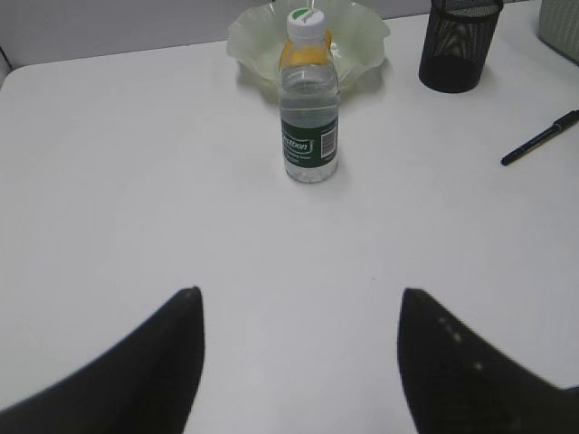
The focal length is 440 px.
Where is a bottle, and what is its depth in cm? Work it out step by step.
Position in the image: (308, 108)
Opposite edges: (279, 91), (339, 91)
Apparent size = 339 - 279 = 60 px
True size ≈ 5.6 cm
Distance from the camera = focal length × true size / apparent size = 440 × 5.6 / 60 = 41.1 cm
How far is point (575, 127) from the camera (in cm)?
52.0
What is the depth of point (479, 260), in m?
0.408
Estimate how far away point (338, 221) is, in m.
0.445
